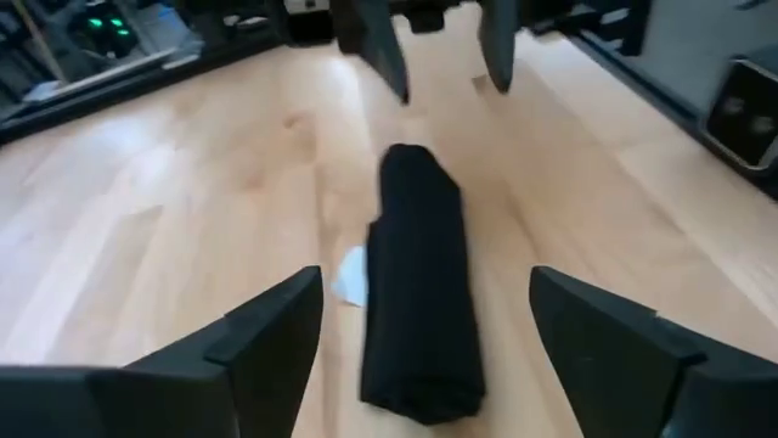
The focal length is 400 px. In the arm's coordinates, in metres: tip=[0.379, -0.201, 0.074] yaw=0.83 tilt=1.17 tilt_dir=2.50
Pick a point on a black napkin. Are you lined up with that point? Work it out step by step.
Black napkin: pixel (422, 371)
Spot straight below the gripper: (461, 399)
Error right in the picture ~ -0.014 m
Error up in the picture ~ 0.009 m
Picture right, in the arm's axes = (cos(yaw), sin(yaw)) = (cos(0.83), sin(0.83)) = (0.675, 0.738)
Picture up, in the arm's axes = (-sin(yaw), cos(yaw)) = (-0.738, 0.675)
Move = error right * picture right + error up * picture up = -0.014 * (0.675, 0.738) + 0.009 * (-0.738, 0.675) = (-0.016, -0.004) m
New position = tip + move = (0.379, -0.201) + (-0.016, -0.004) = (0.363, -0.205) m
Distance to move = sqrt((-0.016)**2 + (-0.004)**2) = 0.016 m
Lined up (within 0.02 m)? 0.016 < 0.02, so yes
